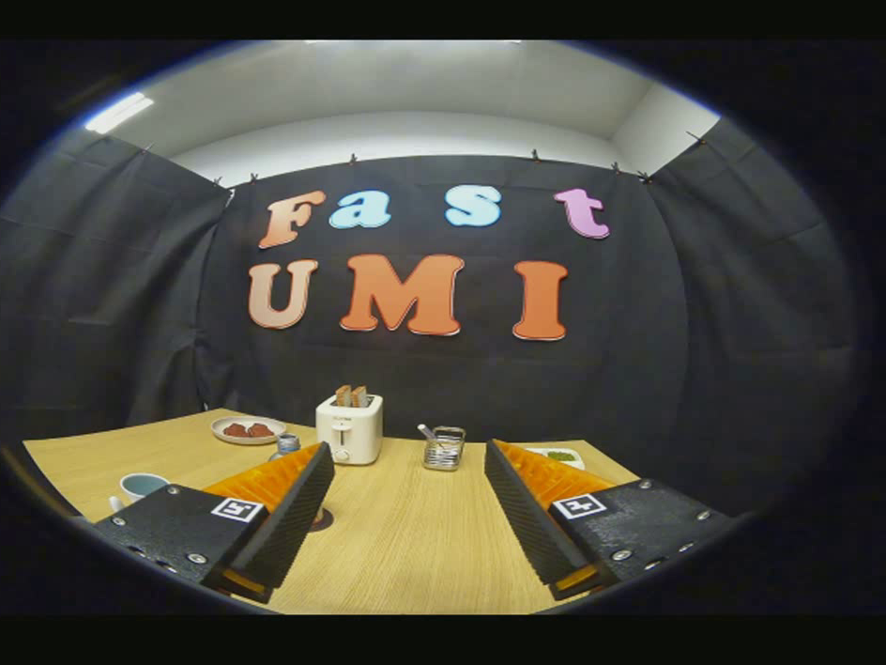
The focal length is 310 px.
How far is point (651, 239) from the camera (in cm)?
74.2
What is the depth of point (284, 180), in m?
1.002
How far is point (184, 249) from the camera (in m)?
0.892
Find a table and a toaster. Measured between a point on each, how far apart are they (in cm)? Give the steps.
Table: at (391, 544), depth ≈ 34.5 cm
Toaster: at (350, 428), depth ≈ 60.5 cm
Gap in the image plane ≈ 15.3 cm
Depth gap = 60.5 - 34.5 = 26.0 cm
Distance = √(gap in the image plane² + depth gap²) = √(15.3² + 26.0²) = 30.2 cm
